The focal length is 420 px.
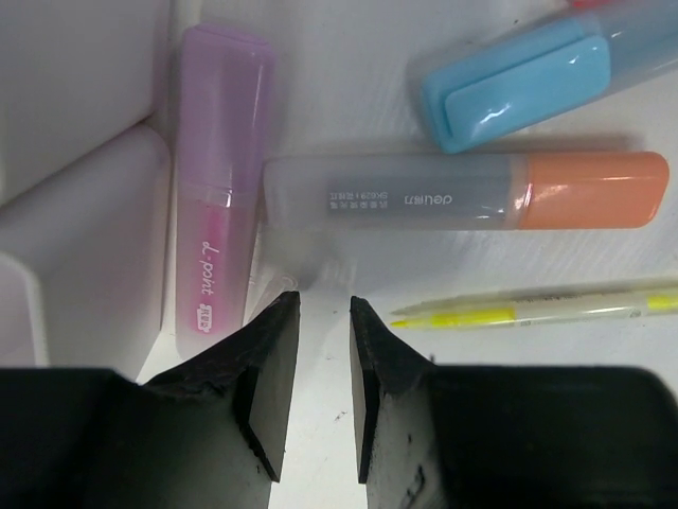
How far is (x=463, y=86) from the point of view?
0.349ft

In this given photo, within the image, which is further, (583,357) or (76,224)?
(583,357)

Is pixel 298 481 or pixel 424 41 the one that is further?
pixel 298 481

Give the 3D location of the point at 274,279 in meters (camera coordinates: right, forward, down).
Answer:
(-0.024, 0.155, 0.008)

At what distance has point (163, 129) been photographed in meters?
0.122

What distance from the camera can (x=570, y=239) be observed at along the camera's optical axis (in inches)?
5.74

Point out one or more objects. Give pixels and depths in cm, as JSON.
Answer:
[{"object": "orange cap", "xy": [593, 191], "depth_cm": 11.9}, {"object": "thin yellow pen", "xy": [530, 308], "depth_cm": 15.4}, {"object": "blue marker", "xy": [519, 80], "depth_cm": 10.4}, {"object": "pink marker", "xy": [217, 191], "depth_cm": 12.0}]

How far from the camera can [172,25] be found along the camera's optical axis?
0.362 feet

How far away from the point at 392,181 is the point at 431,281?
0.049m

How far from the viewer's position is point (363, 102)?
12.2 centimetres

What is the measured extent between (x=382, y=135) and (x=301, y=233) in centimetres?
4.3

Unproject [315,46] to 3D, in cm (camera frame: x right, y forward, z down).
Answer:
(-0.7, 11.4, -5.9)

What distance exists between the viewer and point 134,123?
0.104m

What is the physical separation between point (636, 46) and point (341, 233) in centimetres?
9.5

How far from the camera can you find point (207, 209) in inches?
4.85

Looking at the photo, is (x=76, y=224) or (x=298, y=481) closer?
(x=76, y=224)

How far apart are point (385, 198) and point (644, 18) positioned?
77 millimetres

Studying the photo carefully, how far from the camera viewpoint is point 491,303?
0.516 feet
